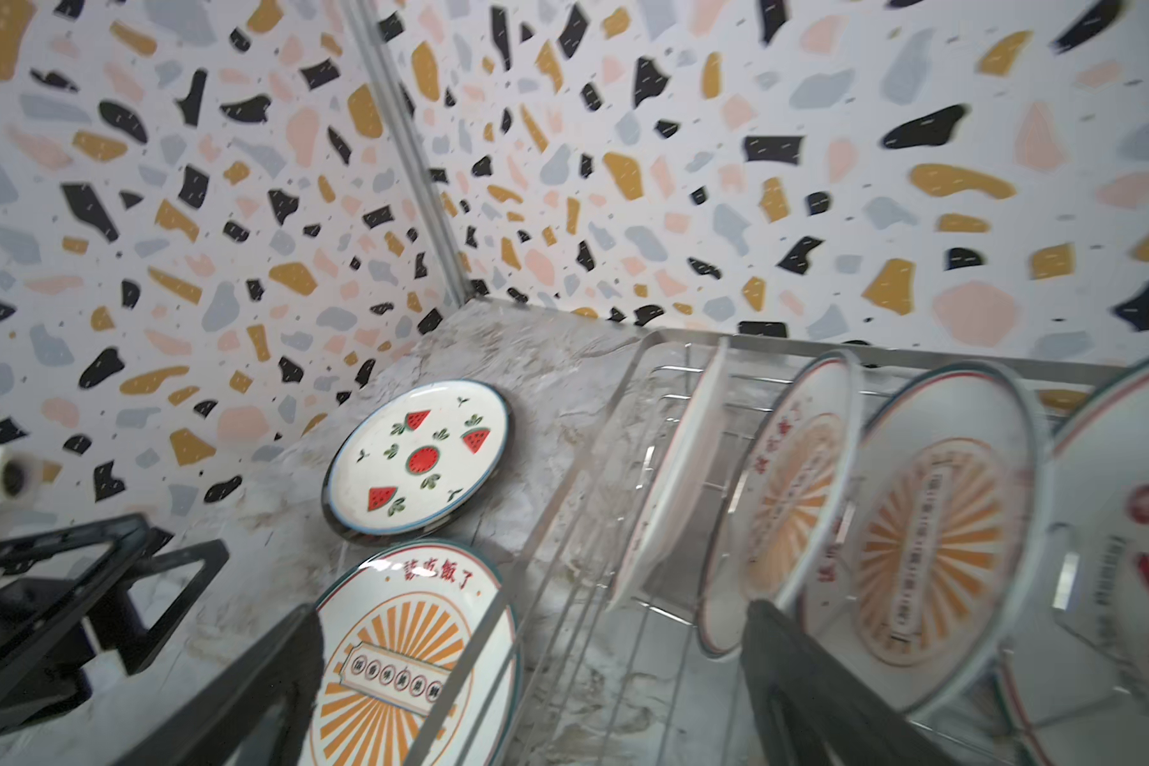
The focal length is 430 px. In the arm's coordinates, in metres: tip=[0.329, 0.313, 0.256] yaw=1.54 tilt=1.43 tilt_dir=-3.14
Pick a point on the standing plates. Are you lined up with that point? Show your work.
Standing plates: pixel (946, 530)
Going straight down, the gripper lands: below the picture
Gap right in the picture ≈ 0.174 m
Gap up in the picture ≈ 0.077 m
Picture right, in the arm's axes = (cos(yaw), sin(yaw)) = (cos(1.54), sin(1.54)) = (0.031, 1.000)
Picture up, in the arm's axes = (-sin(yaw), cos(yaw)) = (-1.000, 0.031)
Move = gap right × picture right + gap up × picture up = 0.174 × (0.031, 1.000) + 0.077 × (-1.000, 0.031) = (-0.072, 0.176) m
New position = tip + move = (0.329, 0.313) + (-0.072, 0.176) = (0.257, 0.489) m
Distance to move = √((-0.072)² + 0.176²) = 0.190 m
Lined up (within 0.02 m)? 0.190 ≥ 0.02, so no
